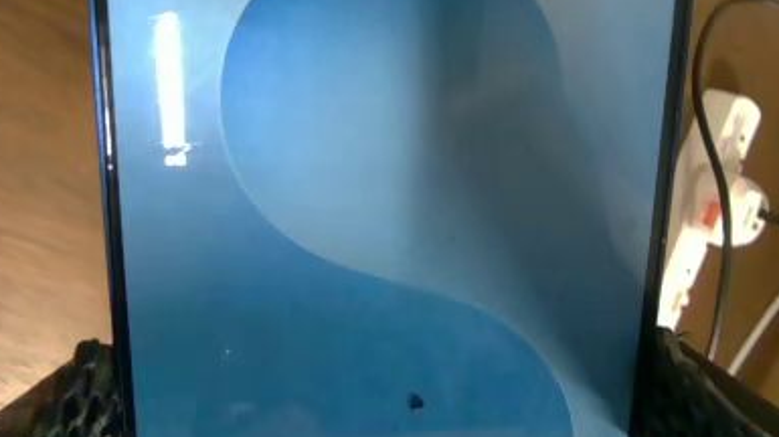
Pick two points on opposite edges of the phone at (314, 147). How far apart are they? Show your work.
Real size ≈ 7.6 cm
Edge pixels: (100, 147), (674, 147)
Apparent size = 674 - 100 = 574 px
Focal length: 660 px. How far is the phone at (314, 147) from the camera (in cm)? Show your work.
Distance = focal length * real size / apparent size = 660 * 7.6 / 574 = 8.7 cm
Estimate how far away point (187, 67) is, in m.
0.080
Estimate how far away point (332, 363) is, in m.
0.090
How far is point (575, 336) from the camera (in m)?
0.093
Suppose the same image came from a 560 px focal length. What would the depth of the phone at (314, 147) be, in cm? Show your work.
Distance = focal length * real size / apparent size = 560 * 7.6 / 574 = 7.4 cm
